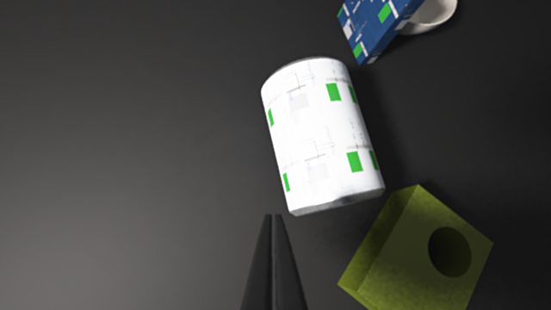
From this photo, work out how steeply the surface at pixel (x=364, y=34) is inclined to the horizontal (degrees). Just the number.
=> 90
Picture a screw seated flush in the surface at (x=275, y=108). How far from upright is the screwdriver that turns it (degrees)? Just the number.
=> 66
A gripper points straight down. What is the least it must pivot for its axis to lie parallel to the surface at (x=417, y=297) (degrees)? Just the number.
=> 90
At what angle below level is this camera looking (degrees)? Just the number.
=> 71
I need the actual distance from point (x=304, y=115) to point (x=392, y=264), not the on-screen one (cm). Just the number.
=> 13
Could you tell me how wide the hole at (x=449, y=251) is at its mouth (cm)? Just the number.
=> 4
